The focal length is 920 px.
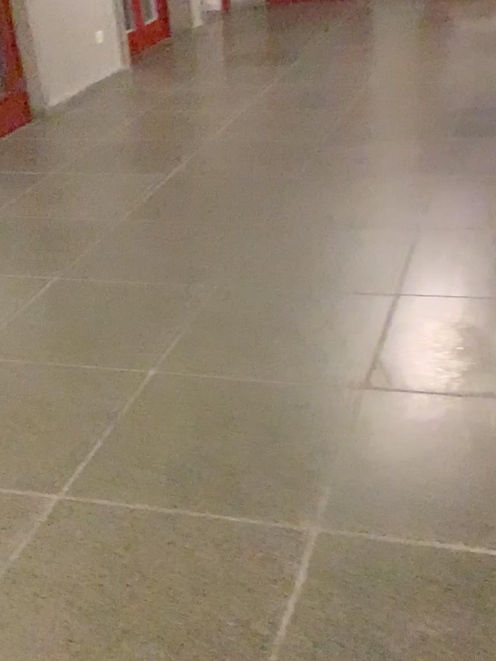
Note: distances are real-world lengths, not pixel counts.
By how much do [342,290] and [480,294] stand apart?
49 centimetres

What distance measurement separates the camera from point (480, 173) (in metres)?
4.44

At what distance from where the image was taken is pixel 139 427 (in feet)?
8.69

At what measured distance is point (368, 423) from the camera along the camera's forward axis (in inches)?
101

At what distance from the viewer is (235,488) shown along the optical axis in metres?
2.35

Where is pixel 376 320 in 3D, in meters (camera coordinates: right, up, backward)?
(0.44, 0.03, -3.13)

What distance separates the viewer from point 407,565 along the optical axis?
2037mm

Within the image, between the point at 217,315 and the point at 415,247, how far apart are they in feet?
3.00

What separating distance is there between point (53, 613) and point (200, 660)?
1.20 feet

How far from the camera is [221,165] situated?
4.84 metres

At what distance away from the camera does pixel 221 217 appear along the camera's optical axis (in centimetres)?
417

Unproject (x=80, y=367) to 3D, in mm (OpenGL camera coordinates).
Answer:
(-556, -122, -3014)

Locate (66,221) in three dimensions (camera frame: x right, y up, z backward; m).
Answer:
(-0.85, 0.51, -4.30)

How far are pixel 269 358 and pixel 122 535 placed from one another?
927 mm

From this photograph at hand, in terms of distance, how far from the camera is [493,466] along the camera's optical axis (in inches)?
92.2

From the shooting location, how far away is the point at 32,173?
16.4 feet
